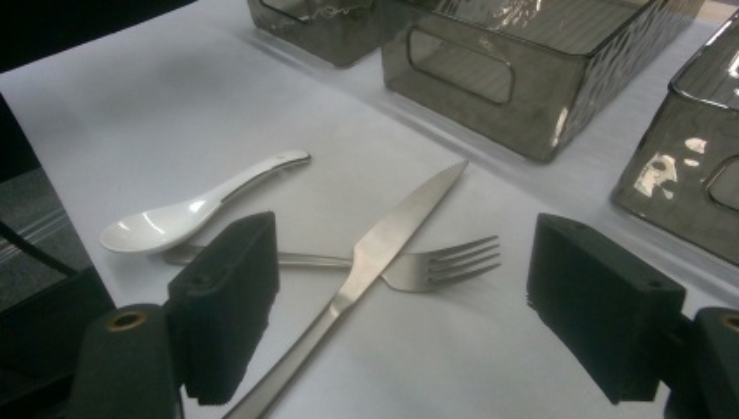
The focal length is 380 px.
Point to the white spoon, then give the depth in metres. Answer: (173, 219), 0.229 m
